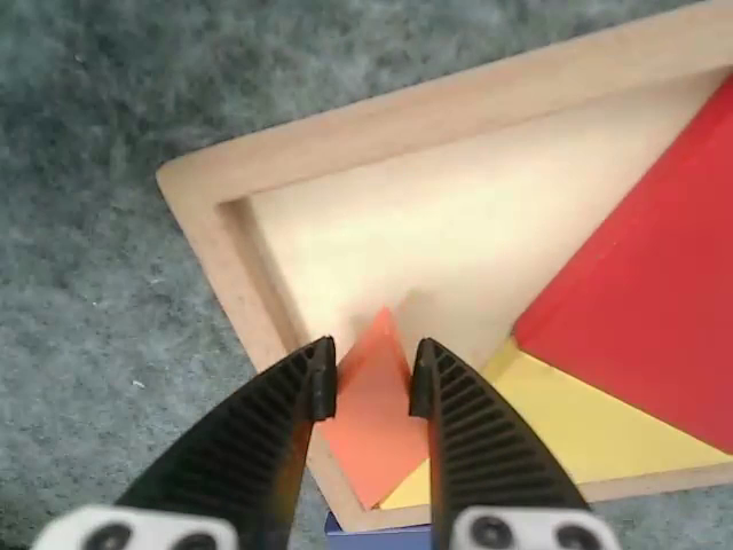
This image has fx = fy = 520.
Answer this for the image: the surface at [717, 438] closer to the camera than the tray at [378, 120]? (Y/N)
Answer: N
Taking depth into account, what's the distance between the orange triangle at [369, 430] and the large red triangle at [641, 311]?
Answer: 69 millimetres
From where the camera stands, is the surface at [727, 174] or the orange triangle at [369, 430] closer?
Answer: The surface at [727, 174]
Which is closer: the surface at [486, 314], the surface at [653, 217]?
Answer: The surface at [653, 217]
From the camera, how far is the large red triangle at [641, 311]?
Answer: 116 millimetres
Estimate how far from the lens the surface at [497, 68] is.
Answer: 99 millimetres
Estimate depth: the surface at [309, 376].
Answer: 109 millimetres
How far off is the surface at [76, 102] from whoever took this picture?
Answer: 108 millimetres
